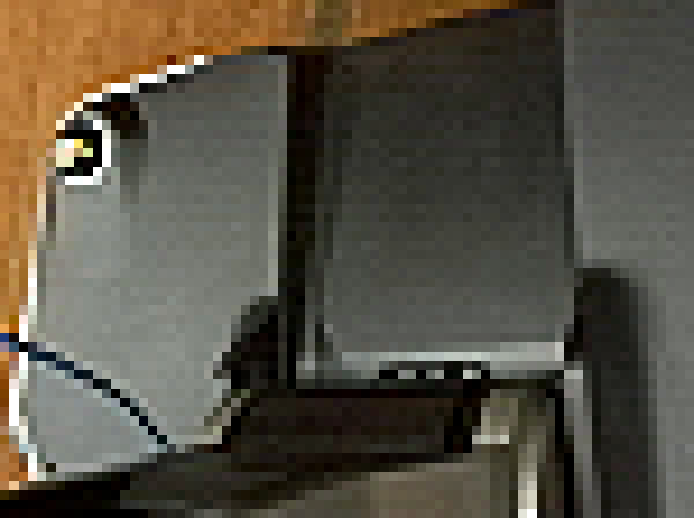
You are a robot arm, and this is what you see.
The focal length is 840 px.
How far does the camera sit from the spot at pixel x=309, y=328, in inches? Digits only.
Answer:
21.1
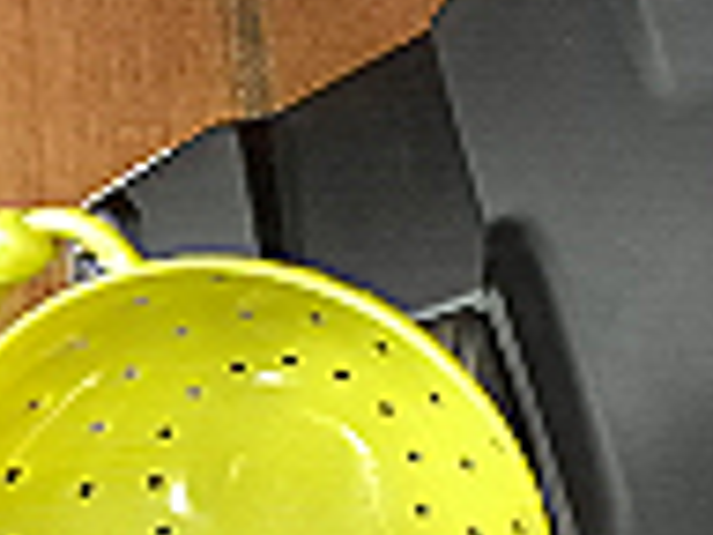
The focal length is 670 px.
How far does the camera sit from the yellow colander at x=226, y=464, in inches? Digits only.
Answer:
6.3
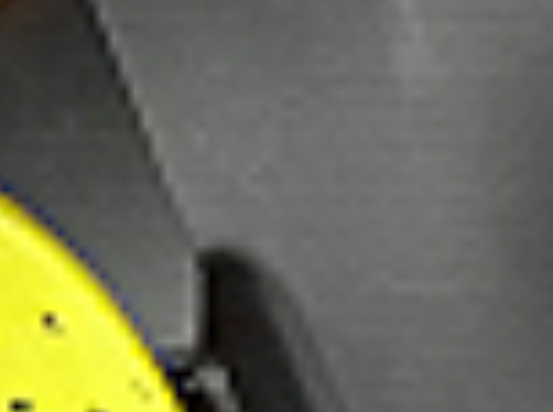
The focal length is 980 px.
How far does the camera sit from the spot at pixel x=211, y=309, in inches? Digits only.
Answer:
18.7
